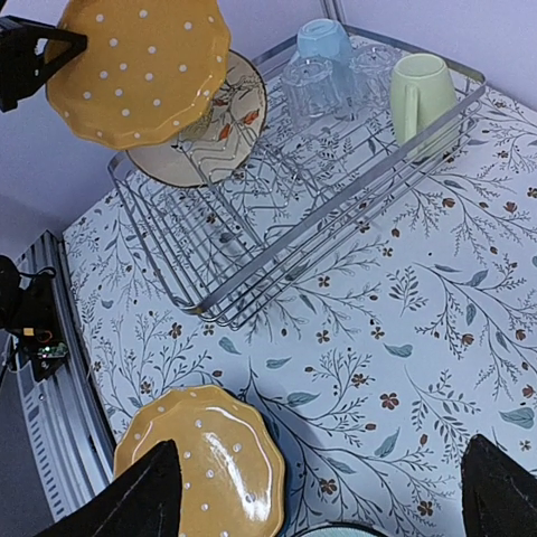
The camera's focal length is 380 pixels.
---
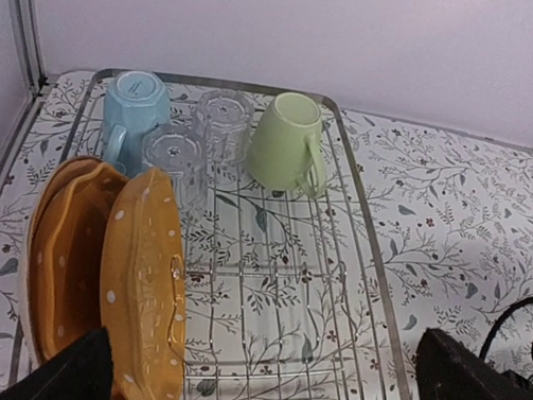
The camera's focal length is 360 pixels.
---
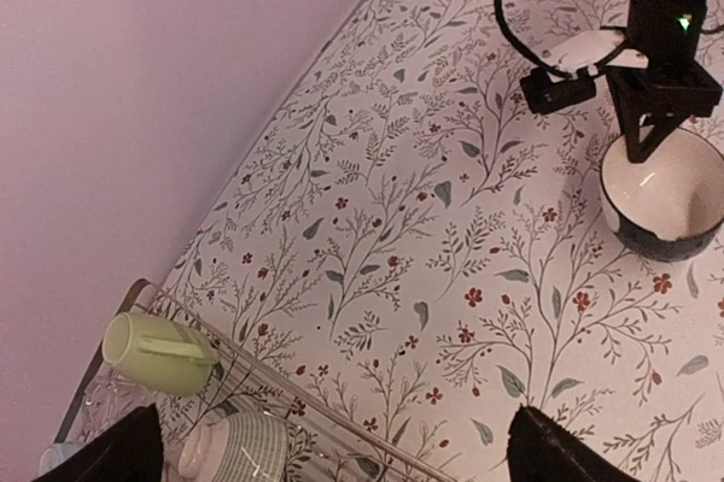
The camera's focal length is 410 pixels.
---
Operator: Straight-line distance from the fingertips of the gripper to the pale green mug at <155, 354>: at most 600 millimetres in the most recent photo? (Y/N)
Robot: Y
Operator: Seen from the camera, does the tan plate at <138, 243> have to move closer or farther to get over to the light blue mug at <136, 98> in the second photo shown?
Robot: farther
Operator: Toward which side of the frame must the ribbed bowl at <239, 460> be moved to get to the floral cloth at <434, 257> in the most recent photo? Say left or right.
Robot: right
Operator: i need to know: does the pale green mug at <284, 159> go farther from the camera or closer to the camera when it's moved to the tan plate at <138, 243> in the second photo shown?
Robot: closer
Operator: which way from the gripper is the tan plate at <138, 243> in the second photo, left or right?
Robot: left
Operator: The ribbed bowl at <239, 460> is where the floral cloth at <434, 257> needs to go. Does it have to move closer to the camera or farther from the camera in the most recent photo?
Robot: closer
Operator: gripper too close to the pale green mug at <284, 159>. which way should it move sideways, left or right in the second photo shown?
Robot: left
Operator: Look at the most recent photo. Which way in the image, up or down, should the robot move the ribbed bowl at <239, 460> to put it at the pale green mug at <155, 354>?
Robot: up
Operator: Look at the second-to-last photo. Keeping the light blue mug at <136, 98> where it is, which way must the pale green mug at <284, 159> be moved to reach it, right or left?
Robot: left
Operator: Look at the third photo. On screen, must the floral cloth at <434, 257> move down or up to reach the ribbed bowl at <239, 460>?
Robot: down
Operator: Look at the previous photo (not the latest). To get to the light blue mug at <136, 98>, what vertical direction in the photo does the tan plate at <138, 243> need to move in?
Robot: up
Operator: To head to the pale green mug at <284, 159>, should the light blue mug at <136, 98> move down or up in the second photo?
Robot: down
